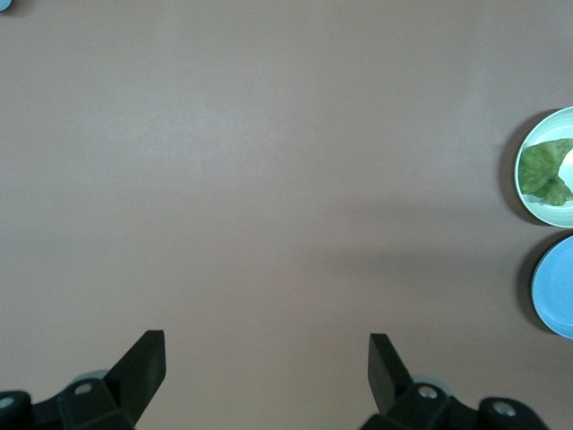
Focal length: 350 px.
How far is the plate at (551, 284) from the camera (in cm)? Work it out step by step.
Physical size ≈ 14.6 cm
Edge pixels: (552, 248), (552, 330)
Size in the image = 330 - 248 = 82 px
Distance = focal length · physical size / size in the image = 350 · 14.6 / 82 = 62.3 cm
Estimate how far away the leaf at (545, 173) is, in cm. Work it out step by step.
Physical size ≈ 10.2 cm
Edge pixels: (545, 142), (545, 202)
Size in the image = 202 - 142 = 60 px
Distance = focal length · physical size / size in the image = 350 · 10.2 / 60 = 59.5 cm
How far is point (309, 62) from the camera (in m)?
0.573
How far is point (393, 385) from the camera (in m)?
0.114
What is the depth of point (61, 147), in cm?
60.4
